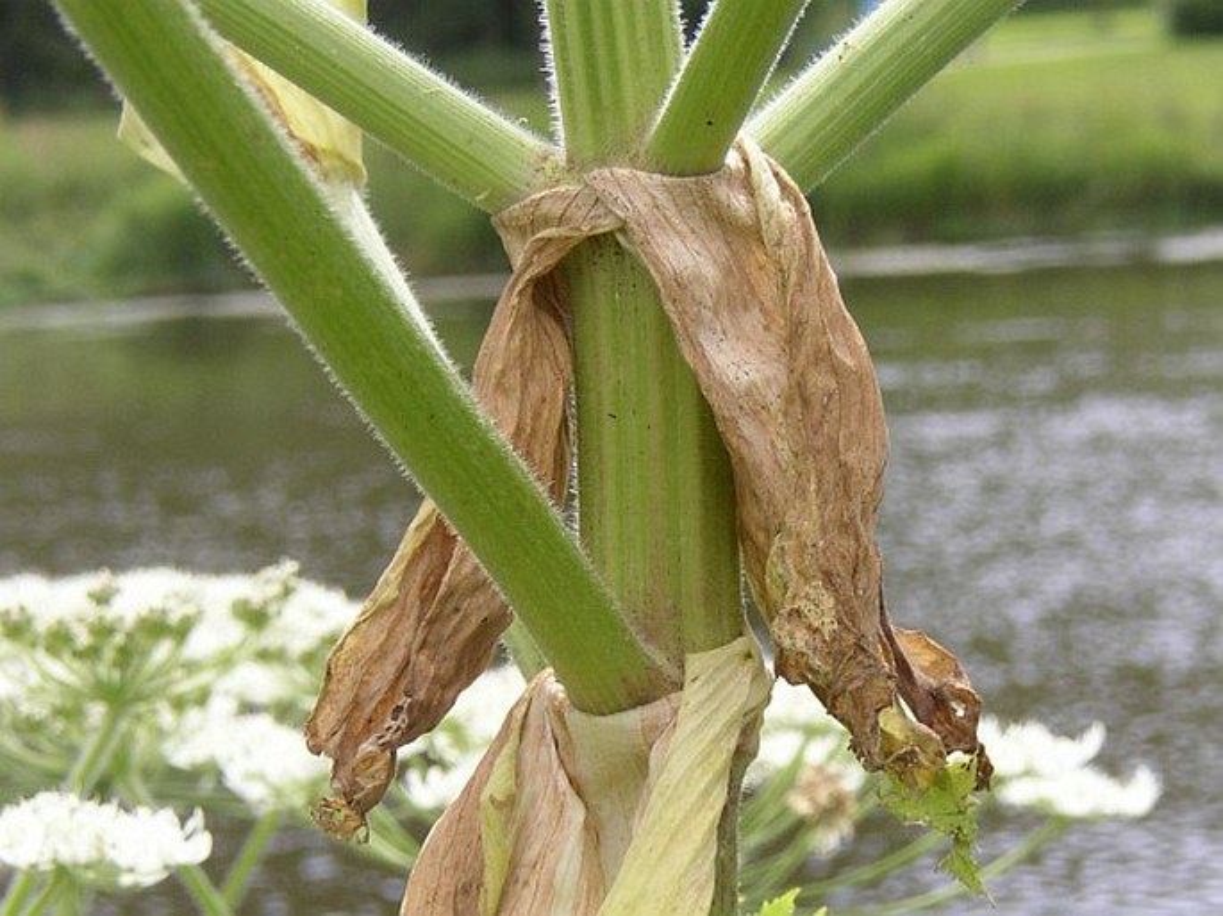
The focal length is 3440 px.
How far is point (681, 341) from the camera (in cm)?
82.4
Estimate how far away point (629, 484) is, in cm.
82.9
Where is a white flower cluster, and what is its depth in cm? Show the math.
Location: (1006, 745)
Edge pixels: (763, 731), (1159, 788)
Size in pixels = sqrt((1159 - 763)**2 + (788 - 731)**2) = 400 px
Physical size ~ 22.1 cm
Distance = focal length * physical size / size in pixels = 3440 * 22.1 / 400 = 190.1 cm
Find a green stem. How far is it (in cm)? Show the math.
Location: (648, 461)
Edge pixels: (599, 240), (695, 650)
Size in pixels = sqrt((695 - 599)**2 + (650 - 240)**2) = 421 px
Physical size ~ 10.2 cm
Distance = focal length * physical size / size in pixels = 3440 * 10.2 / 421 = 83.3 cm
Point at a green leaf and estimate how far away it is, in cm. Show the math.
Location: (943, 815)
Edge pixels: (890, 775), (988, 895)
Size in pixels = sqrt((988 - 890)**2 + (895 - 775)**2) = 155 px
Physical size ~ 3.9 cm
Distance = focal length * physical size / size in pixels = 3440 * 3.9 / 155 = 86.6 cm
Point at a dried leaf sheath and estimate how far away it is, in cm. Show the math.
Location: (768, 440)
Edge pixels: (361, 809), (838, 290)
Size in pixels = sqrt((838 - 361)**2 + (809 - 290)**2) = 705 px
Physical size ~ 17.2 cm
Distance = focal length * physical size / size in pixels = 3440 * 17.2 / 705 = 83.9 cm
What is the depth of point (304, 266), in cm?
73.8
